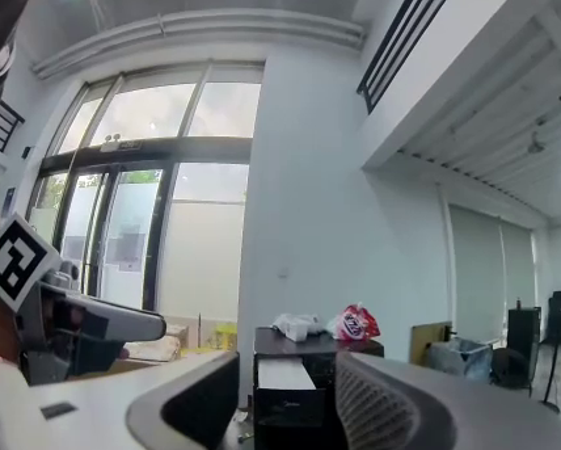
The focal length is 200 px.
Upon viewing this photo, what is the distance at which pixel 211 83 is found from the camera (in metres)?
2.730

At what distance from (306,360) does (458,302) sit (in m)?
2.443

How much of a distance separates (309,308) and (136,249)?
193.2 cm

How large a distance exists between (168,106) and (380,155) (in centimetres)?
290.4

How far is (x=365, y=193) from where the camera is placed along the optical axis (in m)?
1.998

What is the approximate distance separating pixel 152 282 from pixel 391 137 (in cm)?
271.3

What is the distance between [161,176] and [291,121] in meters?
1.637

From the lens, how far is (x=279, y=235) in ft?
5.791

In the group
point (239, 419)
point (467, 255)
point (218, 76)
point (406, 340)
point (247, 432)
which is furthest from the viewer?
point (218, 76)

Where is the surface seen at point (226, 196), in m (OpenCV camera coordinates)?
(-0.607, -0.331, 2.188)

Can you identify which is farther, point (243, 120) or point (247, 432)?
point (243, 120)

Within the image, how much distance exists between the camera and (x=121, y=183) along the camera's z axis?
2.136 metres

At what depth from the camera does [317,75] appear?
99.87 inches

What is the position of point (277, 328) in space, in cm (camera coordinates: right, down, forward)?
(-2.2, 62.0, 107.7)

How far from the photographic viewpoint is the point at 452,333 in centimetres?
154.1

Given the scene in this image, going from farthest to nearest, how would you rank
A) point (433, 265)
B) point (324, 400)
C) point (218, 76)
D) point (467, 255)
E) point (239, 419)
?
point (218, 76) → point (467, 255) → point (433, 265) → point (239, 419) → point (324, 400)

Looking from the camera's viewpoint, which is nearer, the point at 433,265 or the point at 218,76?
the point at 433,265

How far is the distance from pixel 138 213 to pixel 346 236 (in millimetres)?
2305

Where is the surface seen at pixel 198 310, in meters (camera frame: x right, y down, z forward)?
(-0.824, 0.827, 1.754)

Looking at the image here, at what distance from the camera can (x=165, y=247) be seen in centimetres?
194.9

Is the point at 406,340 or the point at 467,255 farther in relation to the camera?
the point at 467,255

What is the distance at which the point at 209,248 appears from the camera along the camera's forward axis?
6.457 feet

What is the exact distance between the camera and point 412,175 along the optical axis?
212.6 cm
